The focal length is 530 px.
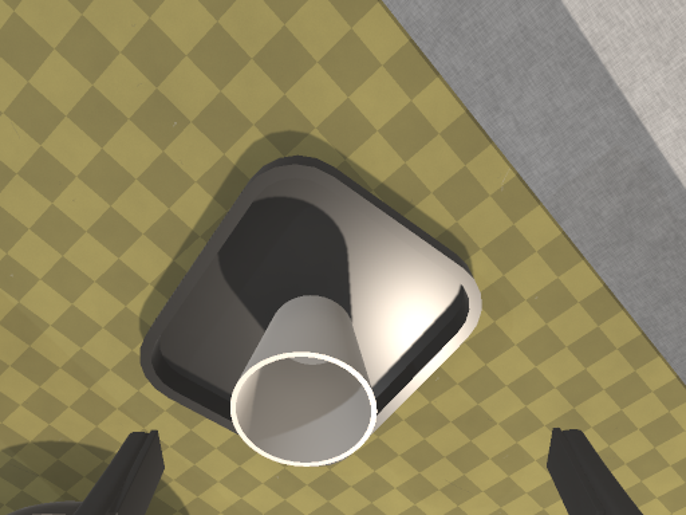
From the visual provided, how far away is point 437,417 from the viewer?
1.292ft

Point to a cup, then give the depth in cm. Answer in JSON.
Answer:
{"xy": [306, 390], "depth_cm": 34.5}

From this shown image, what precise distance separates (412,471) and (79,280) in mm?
285

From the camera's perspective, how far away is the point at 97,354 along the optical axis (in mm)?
371

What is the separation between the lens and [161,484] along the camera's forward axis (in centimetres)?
42.5

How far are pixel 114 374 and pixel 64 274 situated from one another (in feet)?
0.272

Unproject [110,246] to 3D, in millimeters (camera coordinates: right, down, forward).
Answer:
(-148, -7, 335)

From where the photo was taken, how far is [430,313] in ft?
1.153

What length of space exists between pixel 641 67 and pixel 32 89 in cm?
106.2

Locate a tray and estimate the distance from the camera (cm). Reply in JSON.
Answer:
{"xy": [306, 260], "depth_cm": 33.5}

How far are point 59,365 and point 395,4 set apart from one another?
0.849m

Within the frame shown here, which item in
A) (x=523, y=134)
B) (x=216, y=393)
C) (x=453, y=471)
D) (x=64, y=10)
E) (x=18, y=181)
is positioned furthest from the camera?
(x=523, y=134)

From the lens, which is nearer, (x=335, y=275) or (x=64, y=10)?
(x=64, y=10)

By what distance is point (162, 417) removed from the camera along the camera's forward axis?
15.54 inches

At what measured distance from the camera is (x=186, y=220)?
0.327m

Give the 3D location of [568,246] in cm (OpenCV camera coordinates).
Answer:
(14.3, -0.7, 33.4)

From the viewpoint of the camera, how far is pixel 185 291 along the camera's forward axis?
0.326m

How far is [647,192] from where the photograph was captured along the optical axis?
3.640ft

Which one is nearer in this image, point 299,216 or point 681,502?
point 299,216
